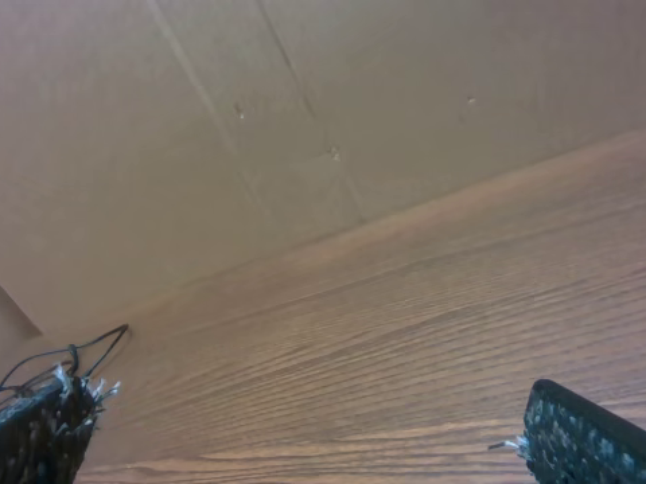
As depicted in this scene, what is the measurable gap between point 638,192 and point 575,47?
189 millimetres

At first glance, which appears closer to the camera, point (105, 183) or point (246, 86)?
point (246, 86)

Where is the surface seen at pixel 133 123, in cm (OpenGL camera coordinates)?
(-29.2, 18.4, -66.5)

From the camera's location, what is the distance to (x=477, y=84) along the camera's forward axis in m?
0.535

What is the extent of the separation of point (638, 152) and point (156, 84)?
61.9 cm

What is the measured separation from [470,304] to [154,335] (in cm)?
49.3

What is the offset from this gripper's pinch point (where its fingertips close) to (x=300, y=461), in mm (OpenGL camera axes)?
(-15, -135, -239)

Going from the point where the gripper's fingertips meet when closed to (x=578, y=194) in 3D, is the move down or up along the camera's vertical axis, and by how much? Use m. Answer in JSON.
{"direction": "up", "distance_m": 0.085}

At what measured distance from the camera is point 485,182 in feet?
1.937

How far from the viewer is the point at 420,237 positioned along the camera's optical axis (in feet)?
1.798

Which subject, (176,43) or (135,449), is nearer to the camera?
(135,449)

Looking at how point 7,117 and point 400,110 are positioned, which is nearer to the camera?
point 400,110

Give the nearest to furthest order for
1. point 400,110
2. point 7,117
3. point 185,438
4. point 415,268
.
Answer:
1. point 185,438
2. point 415,268
3. point 400,110
4. point 7,117

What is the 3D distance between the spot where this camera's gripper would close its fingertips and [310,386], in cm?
32.4

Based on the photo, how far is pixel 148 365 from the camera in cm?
59.5

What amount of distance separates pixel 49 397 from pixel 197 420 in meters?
0.397

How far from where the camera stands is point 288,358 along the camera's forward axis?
1.502 ft

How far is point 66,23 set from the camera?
0.608m

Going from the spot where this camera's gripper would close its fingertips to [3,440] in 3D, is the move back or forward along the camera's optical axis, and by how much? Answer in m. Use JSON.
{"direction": "back", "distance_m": 0.029}

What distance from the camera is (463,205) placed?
569 millimetres

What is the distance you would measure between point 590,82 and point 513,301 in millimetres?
310

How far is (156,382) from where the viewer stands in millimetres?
544

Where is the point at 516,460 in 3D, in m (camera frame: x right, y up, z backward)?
(0.115, -0.130, -0.261)

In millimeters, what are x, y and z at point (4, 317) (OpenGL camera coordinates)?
(-745, -179, -1001)

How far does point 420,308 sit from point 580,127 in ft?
1.050

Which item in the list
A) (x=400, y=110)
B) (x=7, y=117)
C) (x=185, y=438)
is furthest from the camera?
(x=7, y=117)

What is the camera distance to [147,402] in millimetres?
513
